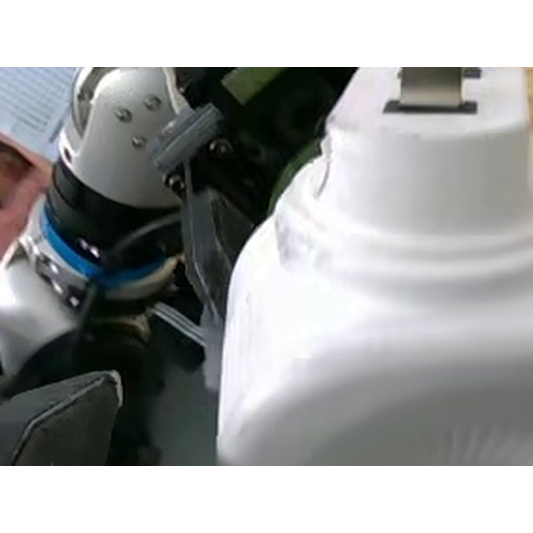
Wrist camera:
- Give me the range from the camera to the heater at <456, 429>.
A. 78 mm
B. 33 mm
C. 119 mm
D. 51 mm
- A.
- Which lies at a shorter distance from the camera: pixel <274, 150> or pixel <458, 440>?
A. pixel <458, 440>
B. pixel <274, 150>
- A.
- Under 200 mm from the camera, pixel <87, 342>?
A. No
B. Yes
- A.
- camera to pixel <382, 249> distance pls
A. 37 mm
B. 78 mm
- B.
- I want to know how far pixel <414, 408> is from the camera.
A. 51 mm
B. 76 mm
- B.
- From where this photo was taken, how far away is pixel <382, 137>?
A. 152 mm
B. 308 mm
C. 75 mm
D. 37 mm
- C.
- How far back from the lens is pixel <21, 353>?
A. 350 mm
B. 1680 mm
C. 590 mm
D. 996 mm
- A.
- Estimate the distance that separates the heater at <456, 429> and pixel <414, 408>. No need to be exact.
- 6 mm
